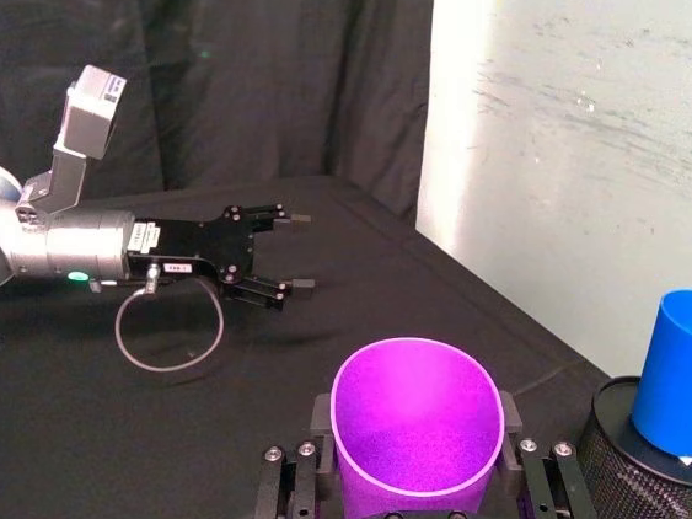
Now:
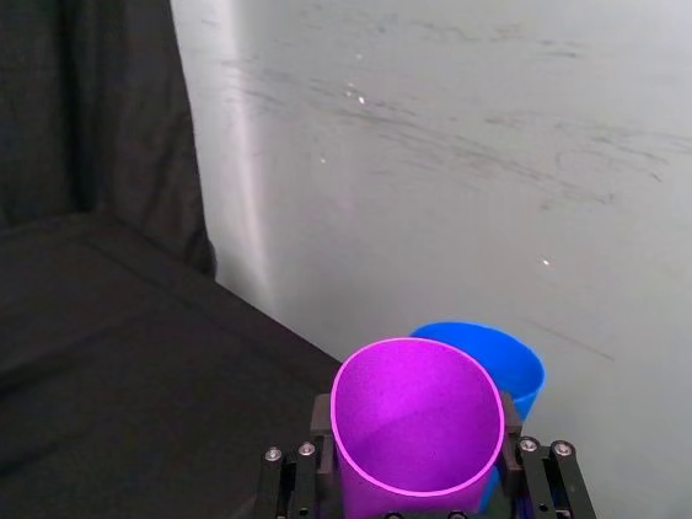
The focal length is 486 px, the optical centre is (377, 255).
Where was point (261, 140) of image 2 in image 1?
[478, 136]
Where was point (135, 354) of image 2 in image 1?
[379, 286]
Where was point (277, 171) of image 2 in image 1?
[487, 165]
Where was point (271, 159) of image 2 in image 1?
[484, 153]
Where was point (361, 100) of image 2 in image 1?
[591, 107]
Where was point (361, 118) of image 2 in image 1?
[587, 124]
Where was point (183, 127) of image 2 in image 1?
[419, 115]
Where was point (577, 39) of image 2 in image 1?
out of view
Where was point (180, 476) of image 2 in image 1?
hidden
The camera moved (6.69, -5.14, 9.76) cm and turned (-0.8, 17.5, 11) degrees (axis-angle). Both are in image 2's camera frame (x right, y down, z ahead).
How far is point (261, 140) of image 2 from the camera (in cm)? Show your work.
Same point in image 1: (478, 136)
Lens distortion: small
Without the rotation = (478, 136) rotated by (0.8, -17.5, -11) degrees = (304, 127)
Disparity in x = 304 - 261 = 43 px
Pixels from centre = 304 - 377 = -73 px
Depth = (focal length * move right - pixels from centre * move ahead) / disparity = (486 * 6.69 - (-73) * 9.76) / 43 = (3251.34 - (-712.48)) / 43 = 3963.82 / 43 = 92.2 cm
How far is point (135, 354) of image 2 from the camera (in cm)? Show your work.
Same point in image 1: (379, 286)
Lens distortion: small
Without the rotation = (379, 286) rotated by (0.8, -17.5, -11) degrees = (233, 294)
Disparity in x = 233 - 135 = 98 px
Pixels from centre = 233 - 377 = -144 px
Depth = (focal length * move right - pixels from centre * move ahead) / disparity = (486 * 6.69 - (-144) * 9.76) / 98 = (3251.34 - (-1405.44)) / 98 = 4656.78 / 98 = 47.5 cm
